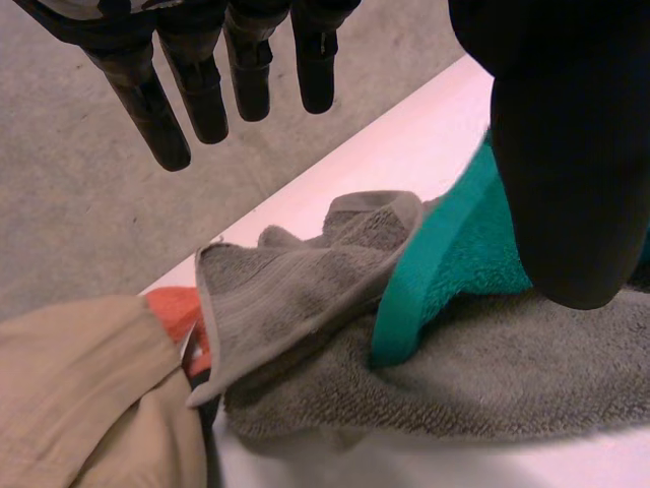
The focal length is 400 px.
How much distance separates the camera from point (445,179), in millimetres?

424 mm

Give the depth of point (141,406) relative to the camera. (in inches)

9 in

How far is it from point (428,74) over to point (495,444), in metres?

0.85 m

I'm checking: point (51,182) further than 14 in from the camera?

Yes

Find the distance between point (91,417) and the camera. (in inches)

8 in

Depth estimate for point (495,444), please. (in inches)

7 in

